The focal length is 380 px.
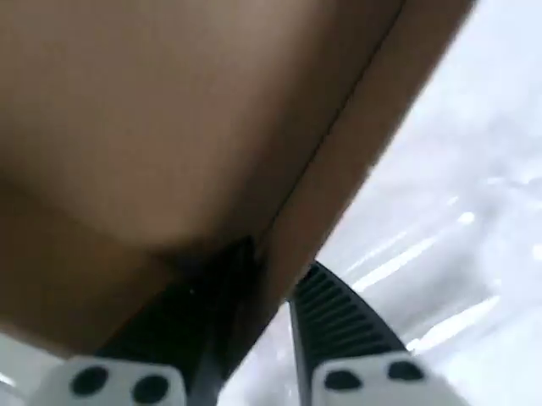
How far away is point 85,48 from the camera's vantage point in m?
0.120

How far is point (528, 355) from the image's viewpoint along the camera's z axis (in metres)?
0.164

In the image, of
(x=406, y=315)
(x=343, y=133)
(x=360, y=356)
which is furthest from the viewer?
(x=406, y=315)

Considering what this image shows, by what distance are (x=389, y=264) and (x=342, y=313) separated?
5.8 cm

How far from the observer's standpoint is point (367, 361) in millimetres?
79

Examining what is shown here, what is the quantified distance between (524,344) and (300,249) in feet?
0.407

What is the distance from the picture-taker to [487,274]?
152mm

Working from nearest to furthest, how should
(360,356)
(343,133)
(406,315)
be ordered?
(360,356)
(343,133)
(406,315)

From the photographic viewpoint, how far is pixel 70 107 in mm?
126

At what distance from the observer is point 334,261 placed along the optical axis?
0.150m

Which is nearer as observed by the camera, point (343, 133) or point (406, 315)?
point (343, 133)

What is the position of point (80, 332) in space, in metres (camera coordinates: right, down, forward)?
(-0.057, 0.038, 0.111)

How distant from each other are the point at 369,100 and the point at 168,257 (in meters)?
0.091

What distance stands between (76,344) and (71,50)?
89 mm

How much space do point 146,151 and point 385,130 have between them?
8.1 cm

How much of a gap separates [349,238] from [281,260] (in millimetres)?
43

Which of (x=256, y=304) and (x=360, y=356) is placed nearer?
(x=360, y=356)

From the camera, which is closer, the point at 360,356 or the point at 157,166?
the point at 360,356

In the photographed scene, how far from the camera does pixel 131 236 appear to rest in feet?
0.458

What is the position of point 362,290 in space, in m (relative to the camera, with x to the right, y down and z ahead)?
(0.034, 0.035, 0.153)

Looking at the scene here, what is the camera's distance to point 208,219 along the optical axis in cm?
13.9

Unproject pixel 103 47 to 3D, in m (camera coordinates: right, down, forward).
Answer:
(-0.054, -0.048, 0.119)

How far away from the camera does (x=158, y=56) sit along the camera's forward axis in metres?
0.120
